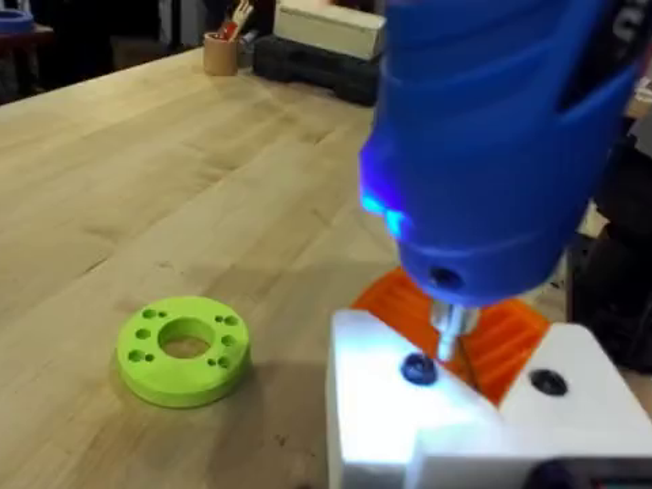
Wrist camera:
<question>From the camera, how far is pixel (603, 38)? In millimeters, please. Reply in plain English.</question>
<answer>The z-distance from the camera to pixel (603, 38) is 95mm.</answer>
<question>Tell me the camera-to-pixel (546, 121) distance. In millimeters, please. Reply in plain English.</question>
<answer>Pixel (546, 121) appears at a camera distance of 99mm.</answer>
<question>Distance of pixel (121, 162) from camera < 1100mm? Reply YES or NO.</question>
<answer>YES</answer>
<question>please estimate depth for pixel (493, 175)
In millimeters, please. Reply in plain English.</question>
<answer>Along the camera's viewing axis, pixel (493, 175) is 106mm out.</answer>
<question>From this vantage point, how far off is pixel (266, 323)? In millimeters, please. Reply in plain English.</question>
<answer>The z-distance from the camera to pixel (266, 323) is 388mm.</answer>
